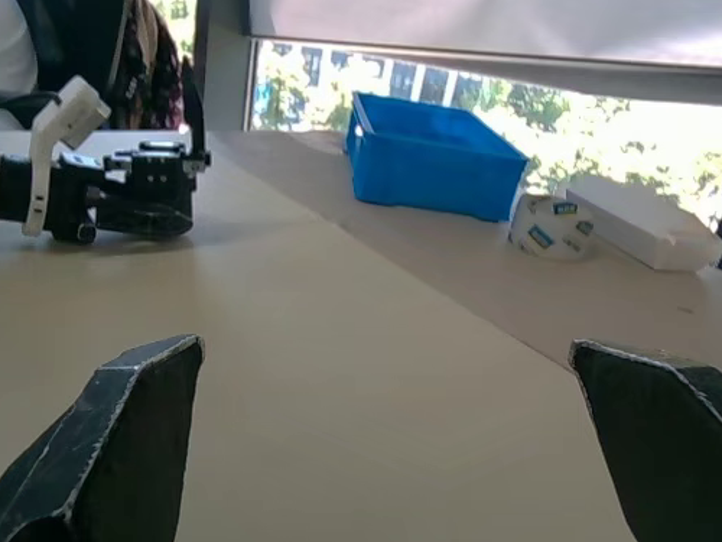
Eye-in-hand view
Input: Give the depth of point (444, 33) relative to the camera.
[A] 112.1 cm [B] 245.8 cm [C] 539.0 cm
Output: [A] 112.1 cm
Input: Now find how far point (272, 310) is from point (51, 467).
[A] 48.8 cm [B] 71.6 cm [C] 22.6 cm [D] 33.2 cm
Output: [D] 33.2 cm
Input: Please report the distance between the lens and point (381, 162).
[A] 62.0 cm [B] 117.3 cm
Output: [A] 62.0 cm
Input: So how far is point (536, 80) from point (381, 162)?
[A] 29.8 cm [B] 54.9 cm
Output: [B] 54.9 cm
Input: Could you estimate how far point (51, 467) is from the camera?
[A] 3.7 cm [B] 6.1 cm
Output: [B] 6.1 cm
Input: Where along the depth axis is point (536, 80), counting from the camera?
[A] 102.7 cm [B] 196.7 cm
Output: [A] 102.7 cm
